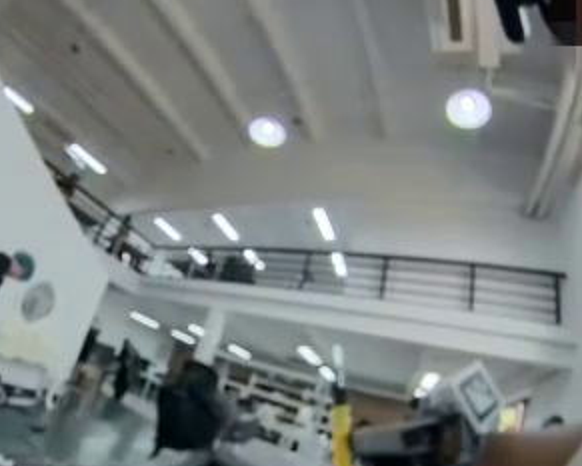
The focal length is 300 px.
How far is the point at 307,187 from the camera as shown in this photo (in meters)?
6.07

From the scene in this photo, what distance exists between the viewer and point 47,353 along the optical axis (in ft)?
8.47

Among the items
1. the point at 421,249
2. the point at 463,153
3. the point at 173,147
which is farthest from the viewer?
the point at 173,147

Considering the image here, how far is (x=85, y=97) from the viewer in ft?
18.98

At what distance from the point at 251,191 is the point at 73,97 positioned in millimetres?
4780

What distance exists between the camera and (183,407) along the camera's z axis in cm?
131.8

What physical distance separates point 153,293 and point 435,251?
526.9cm

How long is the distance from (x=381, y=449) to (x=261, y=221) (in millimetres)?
8027

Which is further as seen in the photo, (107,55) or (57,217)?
(107,55)

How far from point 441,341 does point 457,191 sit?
265.0cm

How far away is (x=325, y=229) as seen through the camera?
7.79 metres

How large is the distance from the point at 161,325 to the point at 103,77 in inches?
243.01

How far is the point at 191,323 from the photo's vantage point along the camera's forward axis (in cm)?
743.3

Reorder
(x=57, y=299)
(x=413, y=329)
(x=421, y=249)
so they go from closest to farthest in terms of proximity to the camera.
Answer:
(x=57, y=299)
(x=413, y=329)
(x=421, y=249)

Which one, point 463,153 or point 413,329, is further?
point 463,153

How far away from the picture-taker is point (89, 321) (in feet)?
11.31

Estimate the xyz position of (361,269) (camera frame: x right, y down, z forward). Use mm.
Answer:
(1107, 542, 4843)

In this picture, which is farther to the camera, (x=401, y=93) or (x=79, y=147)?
(x=79, y=147)

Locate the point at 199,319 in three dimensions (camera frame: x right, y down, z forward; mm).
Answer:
(-2377, 2242, 7421)

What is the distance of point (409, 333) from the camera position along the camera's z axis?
3.90m

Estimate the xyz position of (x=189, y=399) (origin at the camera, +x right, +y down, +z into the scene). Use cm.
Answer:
(-50.1, 85.7, 133.1)

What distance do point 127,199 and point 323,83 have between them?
233.06 inches

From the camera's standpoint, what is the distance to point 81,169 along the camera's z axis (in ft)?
23.29
